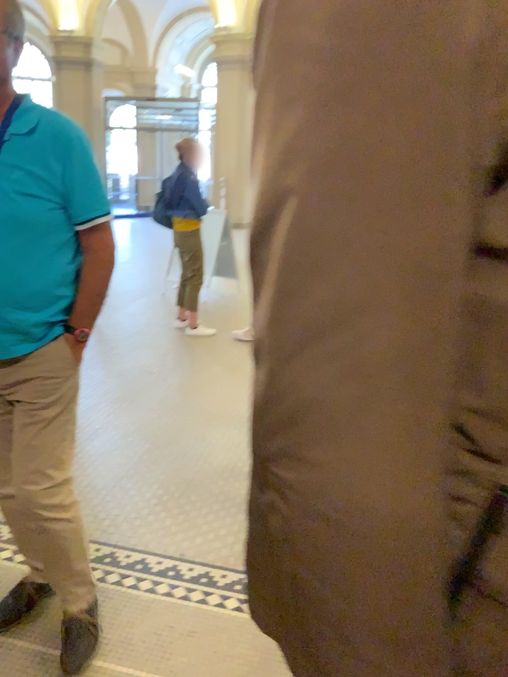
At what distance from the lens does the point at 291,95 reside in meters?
0.36

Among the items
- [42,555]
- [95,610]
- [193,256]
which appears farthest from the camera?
[193,256]

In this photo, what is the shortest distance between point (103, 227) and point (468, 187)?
4.33ft

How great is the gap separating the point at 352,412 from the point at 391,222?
123mm

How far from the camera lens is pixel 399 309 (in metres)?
0.35

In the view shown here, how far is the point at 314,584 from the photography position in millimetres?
398

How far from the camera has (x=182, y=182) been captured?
15.2 feet

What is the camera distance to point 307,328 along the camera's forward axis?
37cm

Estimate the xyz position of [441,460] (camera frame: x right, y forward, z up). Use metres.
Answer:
(0.12, 0.36, -0.08)

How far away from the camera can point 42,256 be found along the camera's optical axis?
1.42 meters

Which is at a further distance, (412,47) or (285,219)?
(285,219)

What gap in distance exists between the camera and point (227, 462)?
2.81 m

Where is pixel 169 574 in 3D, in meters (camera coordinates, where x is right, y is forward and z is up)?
(-0.31, 2.02, -0.85)

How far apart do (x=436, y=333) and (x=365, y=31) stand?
183 millimetres

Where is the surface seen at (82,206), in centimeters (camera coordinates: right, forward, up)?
(-45, 145, 34)

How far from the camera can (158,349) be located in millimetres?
4512

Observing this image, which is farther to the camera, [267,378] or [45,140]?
[45,140]

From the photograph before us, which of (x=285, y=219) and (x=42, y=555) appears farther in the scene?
(x=42, y=555)

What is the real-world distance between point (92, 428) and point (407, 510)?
9.82ft

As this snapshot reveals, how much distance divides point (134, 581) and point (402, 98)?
78.9 inches

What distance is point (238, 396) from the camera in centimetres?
363

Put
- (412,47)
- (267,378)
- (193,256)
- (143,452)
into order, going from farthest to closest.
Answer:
(193,256)
(143,452)
(267,378)
(412,47)

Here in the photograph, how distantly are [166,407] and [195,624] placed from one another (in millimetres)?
1741
